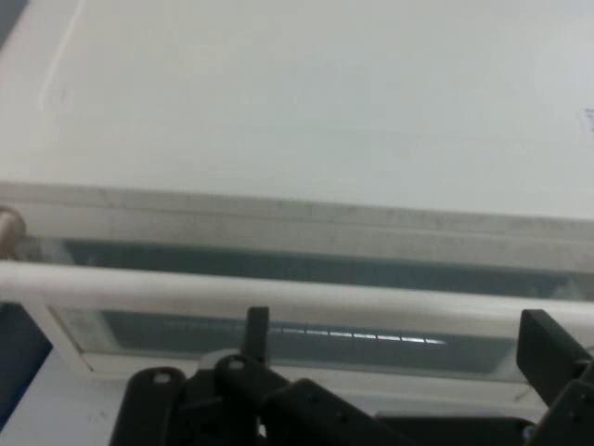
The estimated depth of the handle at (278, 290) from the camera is thirty centimetres.
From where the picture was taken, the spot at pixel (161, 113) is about thirty-six centimetres away.
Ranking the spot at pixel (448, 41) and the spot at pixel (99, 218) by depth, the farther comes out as the spot at pixel (448, 41).
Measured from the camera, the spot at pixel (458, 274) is thirty-six centimetres away.
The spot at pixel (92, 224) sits thirty-four centimetres from the camera.
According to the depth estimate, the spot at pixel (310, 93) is thirty-seven centimetres from the camera.
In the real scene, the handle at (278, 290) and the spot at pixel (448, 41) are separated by twenty-three centimetres, point to point.
